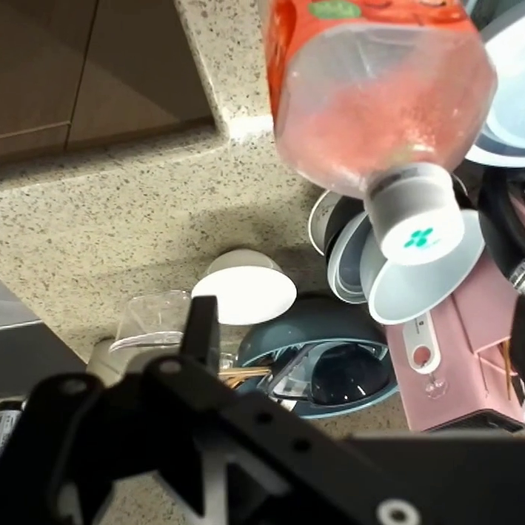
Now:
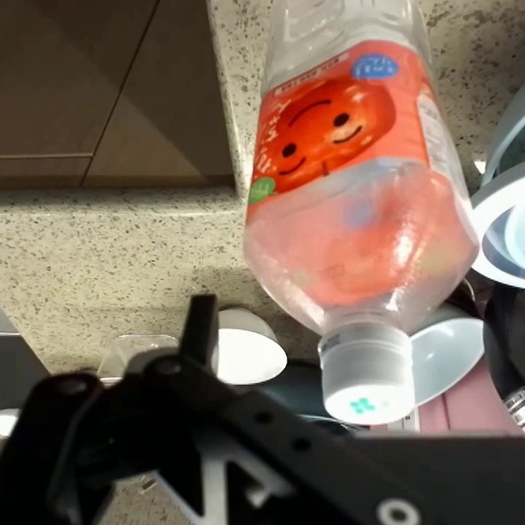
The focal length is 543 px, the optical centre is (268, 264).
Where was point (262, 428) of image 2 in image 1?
on the gripper
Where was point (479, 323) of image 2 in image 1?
[474, 214]
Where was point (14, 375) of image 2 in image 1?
[38, 359]
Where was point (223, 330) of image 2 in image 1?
[229, 270]
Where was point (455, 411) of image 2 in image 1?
[466, 307]
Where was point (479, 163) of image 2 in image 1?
hidden
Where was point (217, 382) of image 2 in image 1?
on the gripper
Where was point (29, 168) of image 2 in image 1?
[10, 146]
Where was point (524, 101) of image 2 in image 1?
out of view
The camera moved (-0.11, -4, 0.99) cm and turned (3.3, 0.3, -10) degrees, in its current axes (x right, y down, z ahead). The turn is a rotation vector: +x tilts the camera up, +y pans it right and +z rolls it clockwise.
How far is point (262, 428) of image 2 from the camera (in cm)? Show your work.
Same point in image 1: it moves with the camera, so can't triangulate
Estimated depth ≈ 8.9 cm
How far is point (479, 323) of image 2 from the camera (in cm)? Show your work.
Same point in image 1: (474, 214)
Lens distortion: small
With the camera's turn undone = (474, 214) rotated by (-3.3, -0.3, 10) degrees = (473, 281)
Shift in y = 281 - 323 = -42 px
Pixels from centre = 281 - 264 = 17 px
Depth = (focal length · move down - pixels from centre · move ahead) / shift = (543 · (-4) - 17 · 0.99) / (-42) = (-2172 - 16.83) / (-42) = -2188.83 / (-42) = 52.1 cm
